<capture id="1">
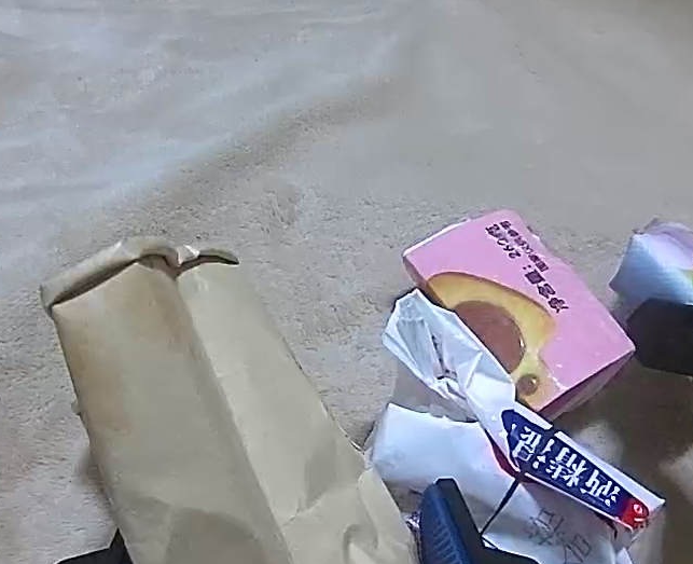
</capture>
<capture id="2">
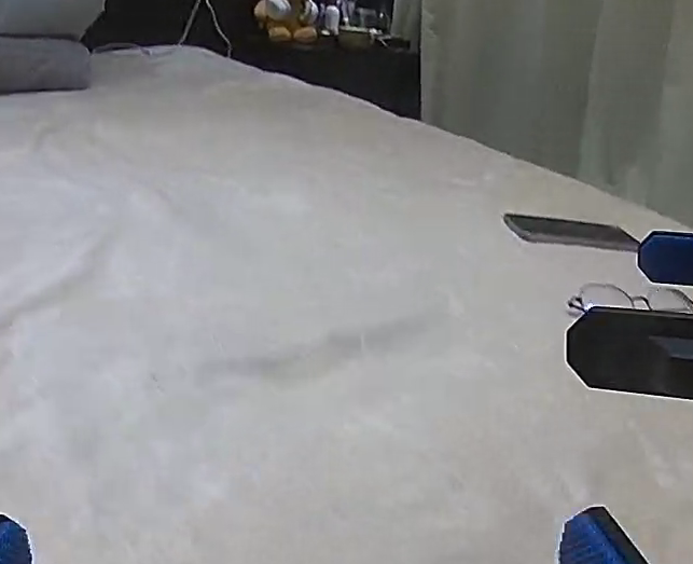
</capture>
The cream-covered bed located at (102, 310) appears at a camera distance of 46.0 cm.
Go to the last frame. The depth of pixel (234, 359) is 43.0 cm.
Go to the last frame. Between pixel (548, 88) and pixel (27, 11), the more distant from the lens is pixel (548, 88).
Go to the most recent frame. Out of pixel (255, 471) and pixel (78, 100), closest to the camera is pixel (255, 471).
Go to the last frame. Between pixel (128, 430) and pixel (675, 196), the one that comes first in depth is pixel (128, 430).
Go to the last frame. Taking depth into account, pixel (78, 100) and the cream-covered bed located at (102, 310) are 90.1 cm apart.
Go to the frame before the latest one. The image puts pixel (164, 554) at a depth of 8.3 cm.
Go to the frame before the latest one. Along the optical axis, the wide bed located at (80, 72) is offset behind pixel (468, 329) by 14.8 cm.
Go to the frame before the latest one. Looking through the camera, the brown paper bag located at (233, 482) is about 8.9 cm away.
